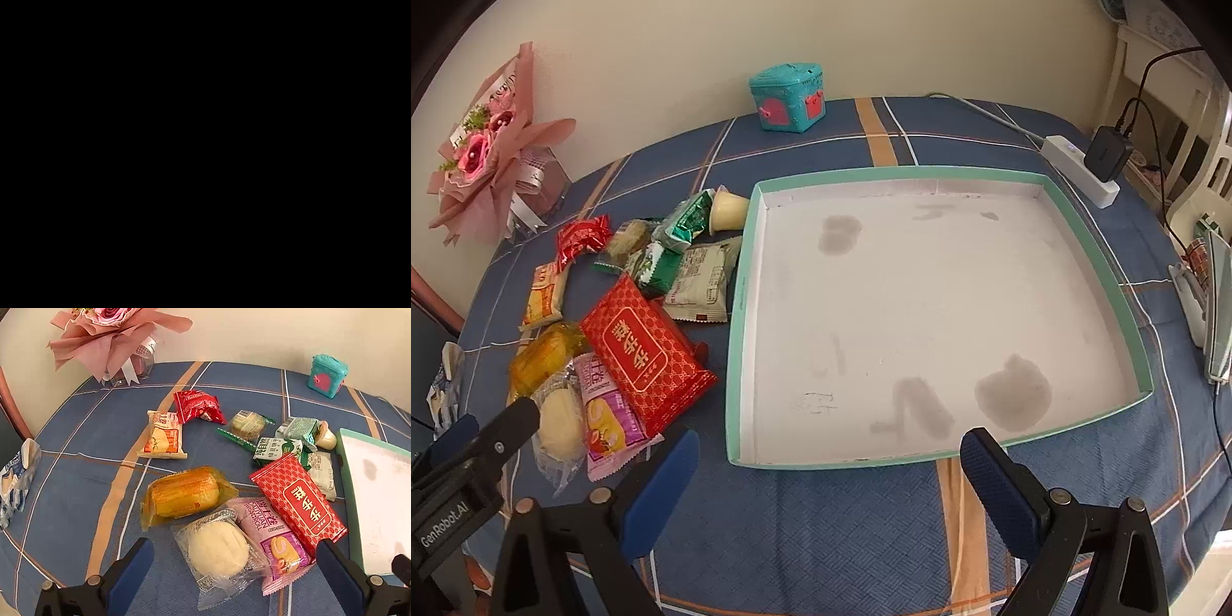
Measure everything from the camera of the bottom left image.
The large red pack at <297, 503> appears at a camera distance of 7 inches.
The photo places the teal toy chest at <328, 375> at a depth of 13 inches.
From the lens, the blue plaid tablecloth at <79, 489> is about 9 inches away.
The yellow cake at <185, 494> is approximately 2 inches in width.
